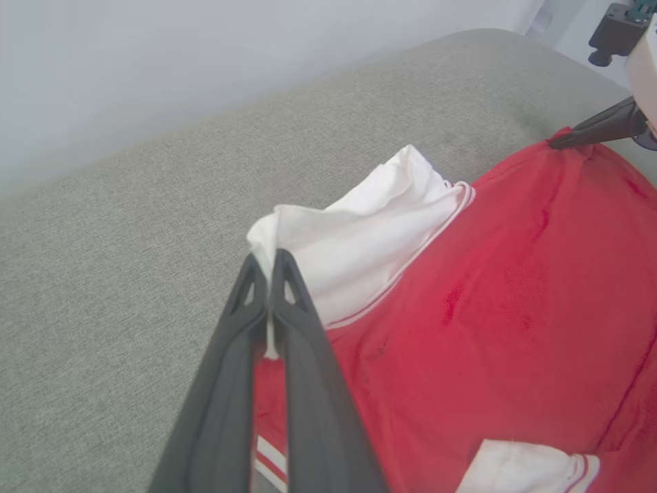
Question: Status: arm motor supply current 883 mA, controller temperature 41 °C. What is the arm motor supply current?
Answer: 883 mA

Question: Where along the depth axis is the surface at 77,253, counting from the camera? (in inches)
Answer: 9.4 inches

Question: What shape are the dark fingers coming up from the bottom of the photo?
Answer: They are long and taper to narrow tips.

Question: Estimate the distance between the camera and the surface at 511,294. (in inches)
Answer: 10.7 inches

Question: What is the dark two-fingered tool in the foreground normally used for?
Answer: Gripping and picking things up

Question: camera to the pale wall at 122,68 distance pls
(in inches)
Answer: 15.8 inches

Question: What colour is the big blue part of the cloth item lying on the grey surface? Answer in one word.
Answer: Red

